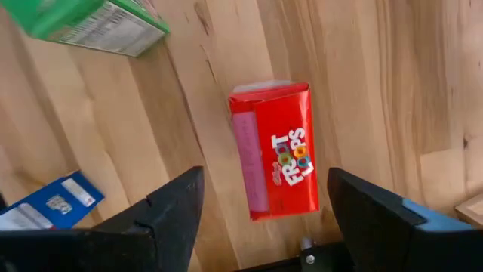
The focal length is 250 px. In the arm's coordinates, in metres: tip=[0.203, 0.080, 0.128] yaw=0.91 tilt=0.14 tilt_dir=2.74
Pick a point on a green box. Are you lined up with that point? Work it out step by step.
Green box: at (118, 26)
Where the gripper would land: (267, 164)
Offset right in the image ≈ -0.095 m
Offset up in the image ≈ 0.076 m
Image right, in the arm's axes = (cos(yaw), sin(yaw)) = (cos(0.91), sin(0.91)) = (0.614, 0.790)
Image up, in the arm's axes = (-sin(yaw), cos(yaw)) = (-0.790, 0.614)
Move = offset right × image right + offset up × image up = -0.095 × (0.614, 0.790) + 0.076 × (-0.790, 0.614) = (-0.118, -0.028) m
Goal = tip + move = (0.203, 0.080) + (-0.118, -0.028) = (0.085, 0.052) m
Length of the move = √((-0.118)² + (-0.028)²) = 0.121 m
Lined up (within 0.02 m)? 0.121 ≥ 0.02, so no
